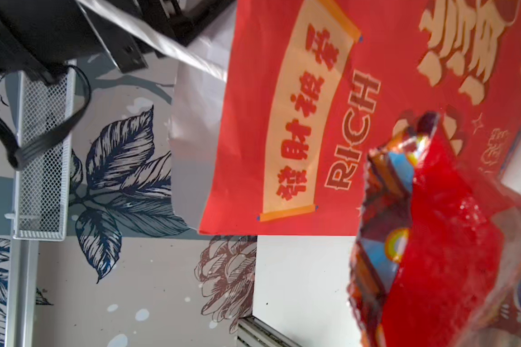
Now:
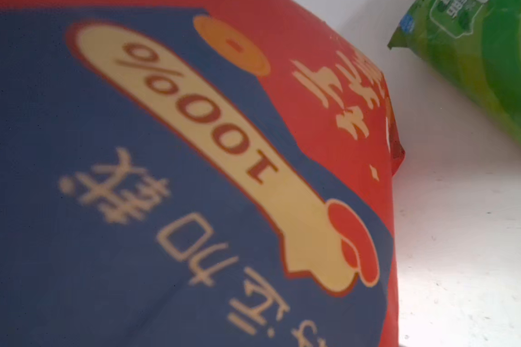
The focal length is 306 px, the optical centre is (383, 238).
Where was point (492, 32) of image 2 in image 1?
out of view
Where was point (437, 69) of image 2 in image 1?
out of view
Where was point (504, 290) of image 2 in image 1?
out of view
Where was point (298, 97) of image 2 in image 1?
out of view
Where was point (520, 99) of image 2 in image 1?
out of view
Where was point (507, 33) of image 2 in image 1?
out of view
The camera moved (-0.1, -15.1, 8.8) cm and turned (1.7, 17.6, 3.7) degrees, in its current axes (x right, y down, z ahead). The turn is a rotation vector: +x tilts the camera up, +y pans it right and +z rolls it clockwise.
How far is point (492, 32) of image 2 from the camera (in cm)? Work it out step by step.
Match in image 1: out of view, so can't triangulate
Depth ≈ 18.1 cm
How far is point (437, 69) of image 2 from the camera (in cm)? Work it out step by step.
Match in image 1: out of view, so can't triangulate
Depth ≈ 21.7 cm
